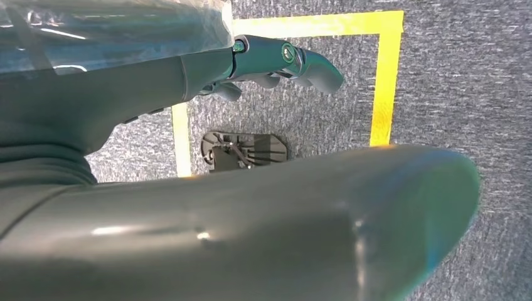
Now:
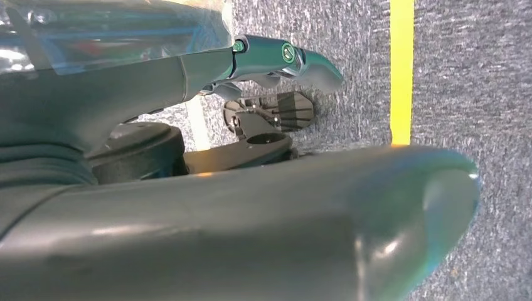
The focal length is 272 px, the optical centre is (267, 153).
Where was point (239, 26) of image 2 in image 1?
hidden
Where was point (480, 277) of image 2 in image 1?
out of view
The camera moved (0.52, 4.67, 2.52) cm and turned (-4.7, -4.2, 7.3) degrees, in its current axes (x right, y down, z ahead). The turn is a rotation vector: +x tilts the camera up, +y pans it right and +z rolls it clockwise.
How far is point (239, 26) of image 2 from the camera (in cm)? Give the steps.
In image 1: hidden, so can't triangulate
Depth ≈ 53.0 cm
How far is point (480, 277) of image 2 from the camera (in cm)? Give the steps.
In image 1: out of view, so can't triangulate
Depth ≈ 60.9 cm
